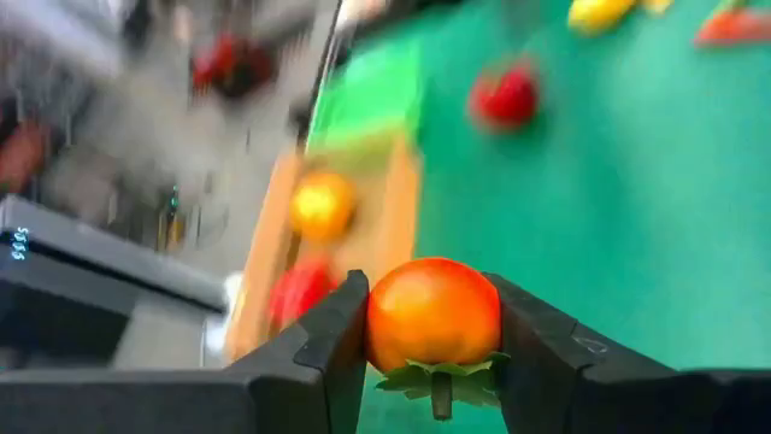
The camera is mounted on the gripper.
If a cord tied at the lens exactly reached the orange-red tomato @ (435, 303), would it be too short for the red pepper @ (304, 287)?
Yes

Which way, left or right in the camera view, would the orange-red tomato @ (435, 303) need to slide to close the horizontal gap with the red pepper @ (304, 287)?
Left

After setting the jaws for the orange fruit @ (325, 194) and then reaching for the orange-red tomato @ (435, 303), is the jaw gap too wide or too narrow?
Too wide

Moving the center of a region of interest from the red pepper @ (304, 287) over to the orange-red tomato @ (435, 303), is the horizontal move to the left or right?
Right

